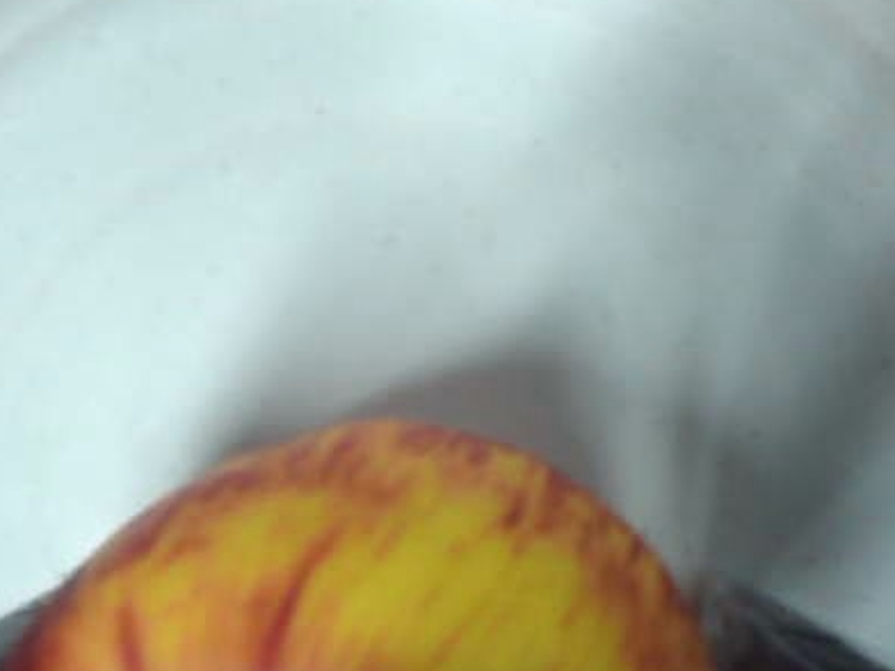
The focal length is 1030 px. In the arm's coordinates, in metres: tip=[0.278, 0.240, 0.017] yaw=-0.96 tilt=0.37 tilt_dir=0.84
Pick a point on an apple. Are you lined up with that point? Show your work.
Apple: pixel (380, 647)
Going straight down, the gripper lands at: (405, 602)
Offset right in the image ≈ 0.002 m
Offset up in the image ≈ 0.008 m (as if seen from straight overhead; perspective puts the point's pixel below the landing spot)
Image right, in the arm's axes = (cos(yaw), sin(yaw)) = (cos(-0.96), sin(-0.96)) = (0.574, -0.819)
Image up, in the arm's axes = (-sin(yaw), cos(yaw)) = (0.819, 0.574)
Move = offset right × image right + offset up × image up = 0.002 × (0.574, -0.819) + 0.008 × (0.819, 0.574) = (0.008, 0.003) m
New position = tip + move = (0.278, 0.240) + (0.008, 0.003) = (0.286, 0.243) m
Distance to move = √(0.008² + 0.003²) = 0.009 m
Lined up (within 0.02 m)? 0.009 < 0.02, so yes
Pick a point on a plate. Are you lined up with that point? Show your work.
Plate: pixel (695, 179)
Going straight down, the gripper lands at: (405, 602)
Offset right in the image ≈ 0.035 m
Offset up in the image ≈ 0.054 m
Image right, in the arm's axes = (cos(yaw), sin(yaw)) = (cos(-0.96), sin(-0.96)) = (0.574, -0.819)
Image up, in the arm's axes = (-sin(yaw), cos(yaw)) = (0.819, 0.574)
Move = offset right × image right + offset up × image up = 0.035 × (0.574, -0.819) + 0.054 × (0.819, 0.574) = (0.064, 0.002) m
New position = tip + move = (0.278, 0.240) + (0.064, 0.002) = (0.342, 0.242) m
Distance to move = √(0.064² + 0.002²) = 0.064 m
Lined up (within 0.02 m)? 0.064 ≥ 0.02, so no
